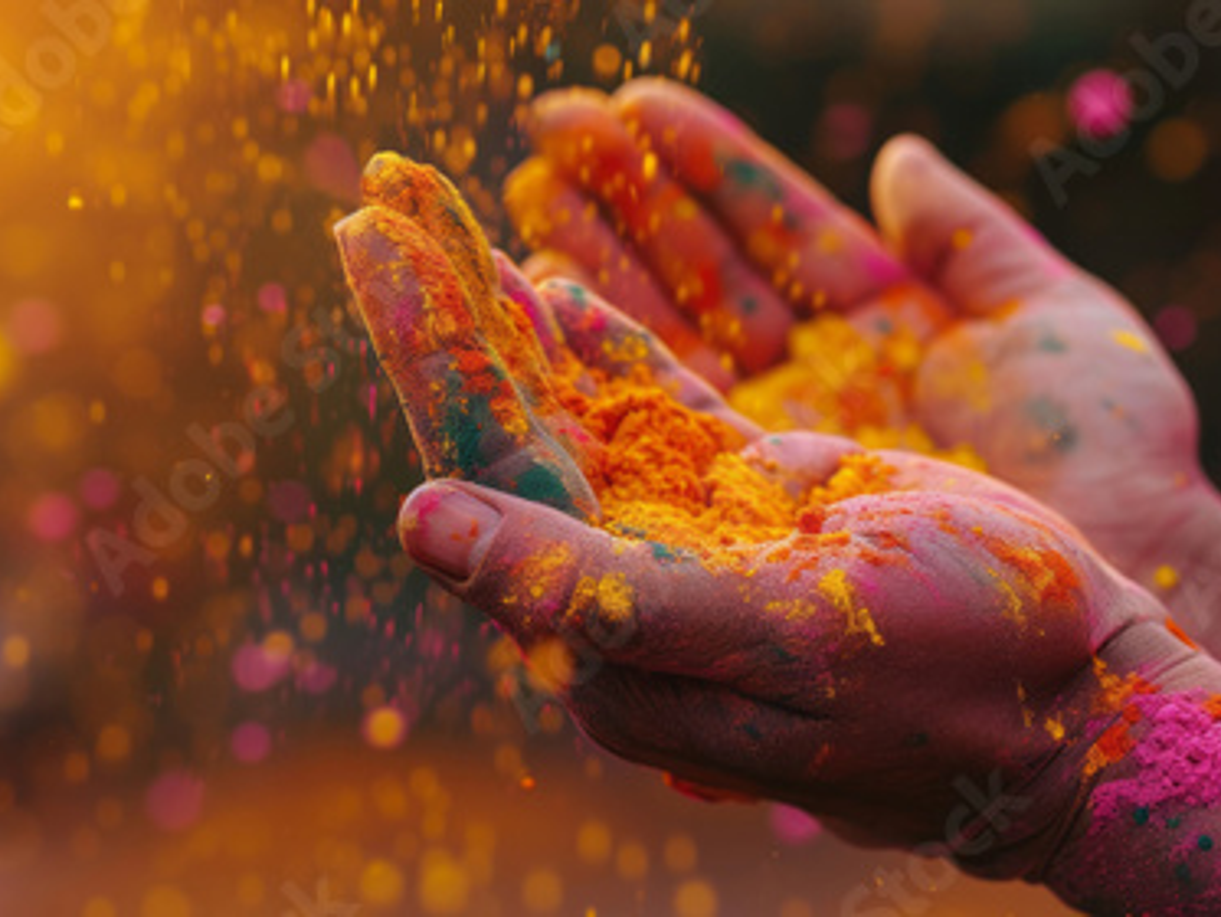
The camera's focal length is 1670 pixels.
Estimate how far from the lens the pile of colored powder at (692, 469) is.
29.8 centimeters.
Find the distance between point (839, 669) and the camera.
25.7 centimeters.
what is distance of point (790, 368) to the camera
44.7 centimeters.
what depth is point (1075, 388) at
43.5 centimeters.
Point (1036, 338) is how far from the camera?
44.4 centimeters.
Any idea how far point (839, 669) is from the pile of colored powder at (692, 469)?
5.6 centimeters.
